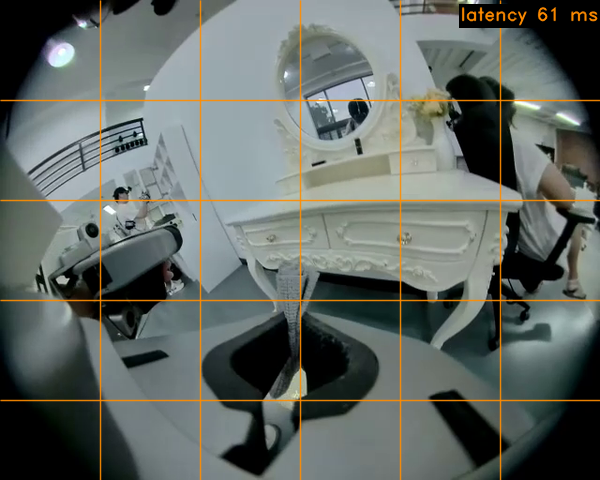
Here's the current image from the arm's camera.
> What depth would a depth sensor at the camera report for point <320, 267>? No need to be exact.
48cm
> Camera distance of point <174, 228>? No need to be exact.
11cm
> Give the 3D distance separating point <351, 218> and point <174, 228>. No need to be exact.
34cm
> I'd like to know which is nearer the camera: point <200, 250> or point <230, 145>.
Point <230, 145>
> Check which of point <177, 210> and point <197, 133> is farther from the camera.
Point <177, 210>
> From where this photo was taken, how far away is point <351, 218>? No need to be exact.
33cm
